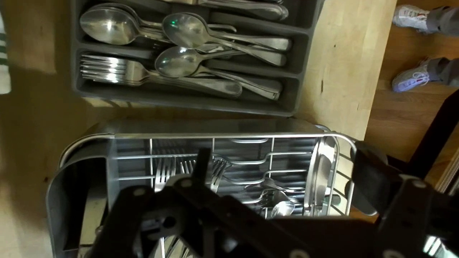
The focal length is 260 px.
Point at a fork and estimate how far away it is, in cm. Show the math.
Location: (104, 69)
Endpoints: (79, 66), (241, 86)
Span in the image = √((241 − 79)² + (86 − 66)²) = 163 px
Physical span ≈ 21.3 cm
Distance = focal length × physical span / span in the image = 260 × 21.3 / 163 = 34.0 cm
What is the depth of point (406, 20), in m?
1.25
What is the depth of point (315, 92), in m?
0.44
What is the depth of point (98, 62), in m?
0.33
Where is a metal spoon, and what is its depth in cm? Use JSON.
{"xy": [185, 29], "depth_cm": 33.3}
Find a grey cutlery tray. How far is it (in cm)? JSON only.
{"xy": [153, 94], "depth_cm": 37.1}
